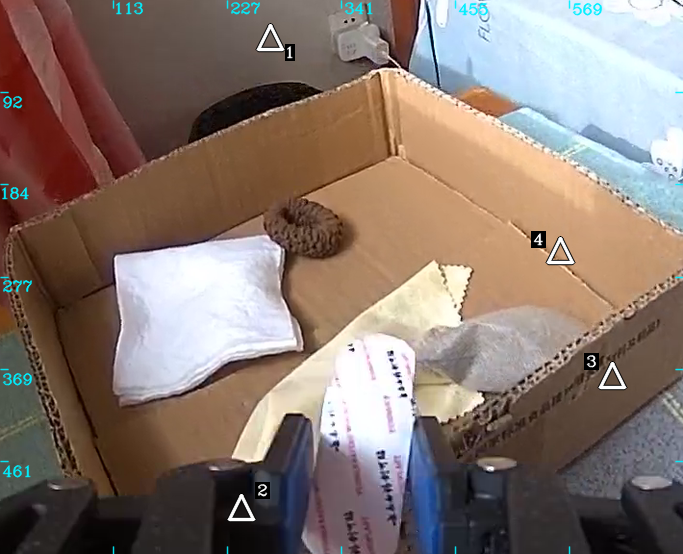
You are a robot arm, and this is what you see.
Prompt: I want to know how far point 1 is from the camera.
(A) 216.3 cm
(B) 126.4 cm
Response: B

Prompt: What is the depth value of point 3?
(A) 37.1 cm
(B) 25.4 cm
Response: B

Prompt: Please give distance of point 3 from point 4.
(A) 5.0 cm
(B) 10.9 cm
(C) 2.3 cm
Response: B

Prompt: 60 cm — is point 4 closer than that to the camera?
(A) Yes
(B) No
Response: A

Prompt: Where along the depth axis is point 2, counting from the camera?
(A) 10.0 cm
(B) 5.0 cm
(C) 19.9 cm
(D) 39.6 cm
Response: A

